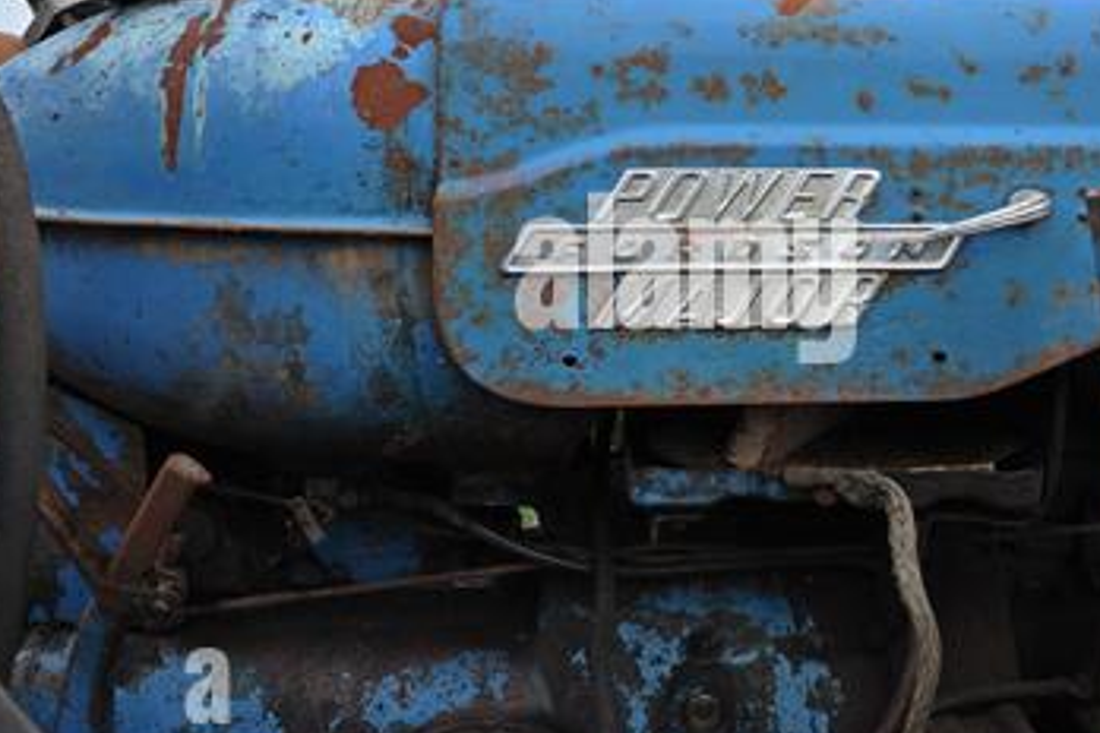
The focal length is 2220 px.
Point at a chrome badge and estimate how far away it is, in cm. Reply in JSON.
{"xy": [738, 251], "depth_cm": 146.1}
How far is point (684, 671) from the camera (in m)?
1.551
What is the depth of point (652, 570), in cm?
156.3
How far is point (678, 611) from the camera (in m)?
1.569
